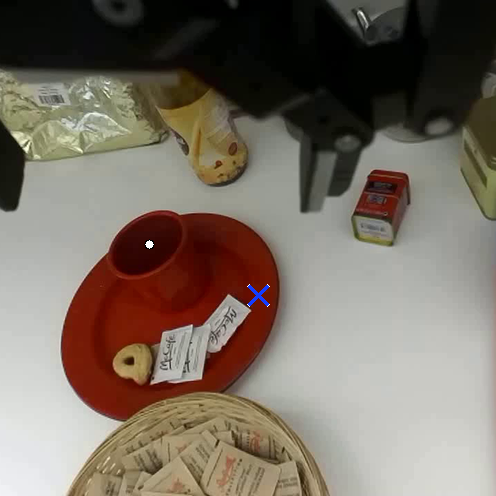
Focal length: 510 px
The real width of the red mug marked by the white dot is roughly 8.0 cm.
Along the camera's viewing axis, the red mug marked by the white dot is 58.4 cm out.
